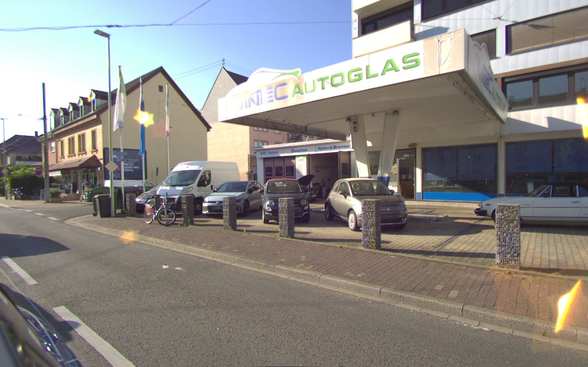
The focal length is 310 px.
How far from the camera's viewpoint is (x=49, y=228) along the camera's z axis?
11.8 m

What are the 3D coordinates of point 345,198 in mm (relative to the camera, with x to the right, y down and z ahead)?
(1738, 481, 9439)

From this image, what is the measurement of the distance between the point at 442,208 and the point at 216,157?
3636cm

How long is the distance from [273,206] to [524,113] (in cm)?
1154

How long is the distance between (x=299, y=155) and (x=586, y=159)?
15.1 meters

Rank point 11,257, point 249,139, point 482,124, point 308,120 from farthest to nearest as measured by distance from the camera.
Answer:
1. point 249,139
2. point 482,124
3. point 308,120
4. point 11,257

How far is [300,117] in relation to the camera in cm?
1252

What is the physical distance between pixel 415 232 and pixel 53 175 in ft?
123

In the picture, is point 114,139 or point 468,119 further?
point 114,139

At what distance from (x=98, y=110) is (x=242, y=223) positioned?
24.0m

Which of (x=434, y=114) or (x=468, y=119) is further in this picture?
(x=468, y=119)

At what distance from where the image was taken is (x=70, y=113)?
110 feet

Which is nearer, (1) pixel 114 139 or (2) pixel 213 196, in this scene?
(2) pixel 213 196

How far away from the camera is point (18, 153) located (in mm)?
57372

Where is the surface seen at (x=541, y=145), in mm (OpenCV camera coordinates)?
(10943, -1547, 13272)

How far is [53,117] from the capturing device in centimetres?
3781

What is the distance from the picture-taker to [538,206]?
831cm

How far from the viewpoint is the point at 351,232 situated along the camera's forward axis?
867 cm

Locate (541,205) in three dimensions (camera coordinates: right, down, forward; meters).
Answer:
(6.83, 0.62, 8.28)

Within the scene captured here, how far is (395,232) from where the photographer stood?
834 cm

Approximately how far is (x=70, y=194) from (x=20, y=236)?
2574cm

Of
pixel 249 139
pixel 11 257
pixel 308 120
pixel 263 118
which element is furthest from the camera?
pixel 249 139

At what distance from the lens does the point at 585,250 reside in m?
5.79
